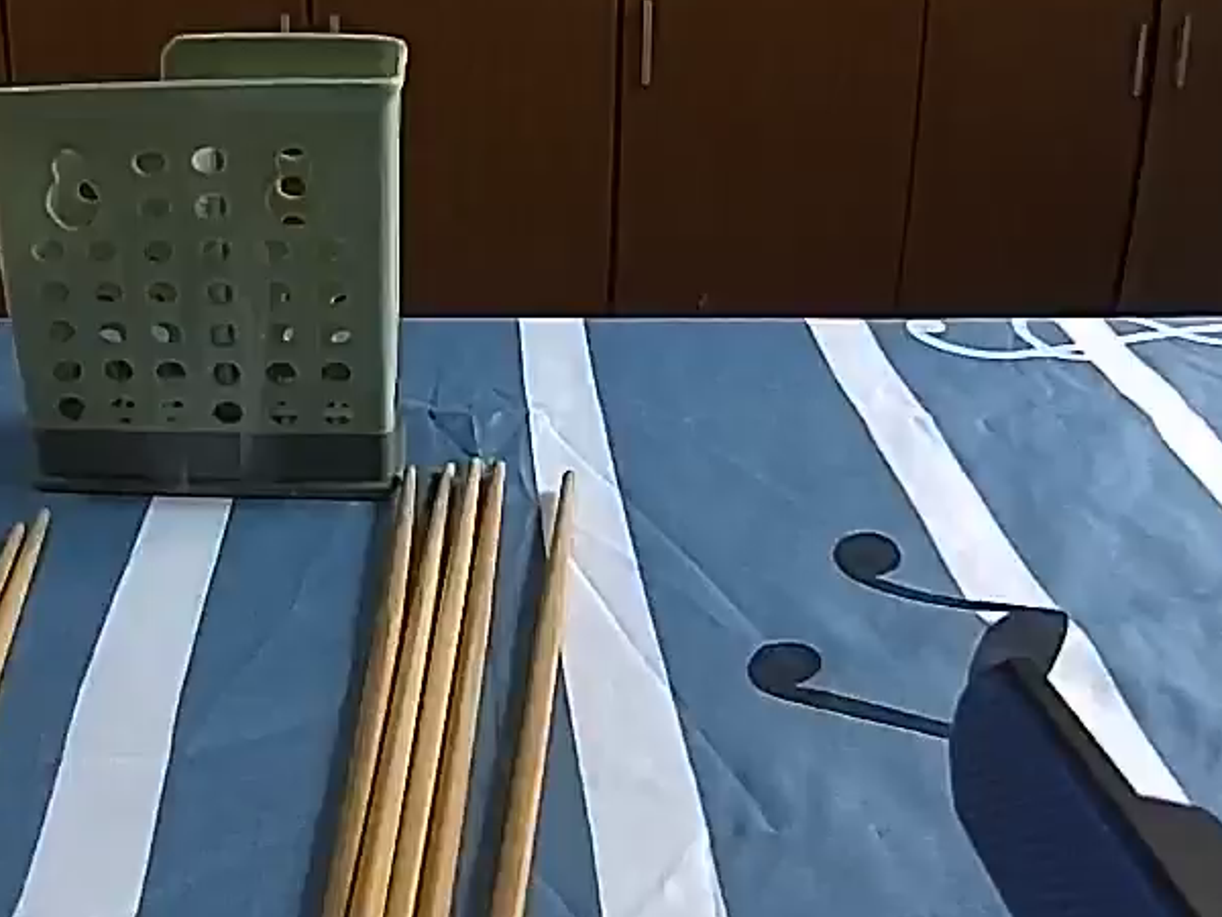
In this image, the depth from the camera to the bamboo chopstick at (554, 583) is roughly 37.4 cm.
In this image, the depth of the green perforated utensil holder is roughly 38.4 cm.
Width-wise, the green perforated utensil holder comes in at 12.9 cm.
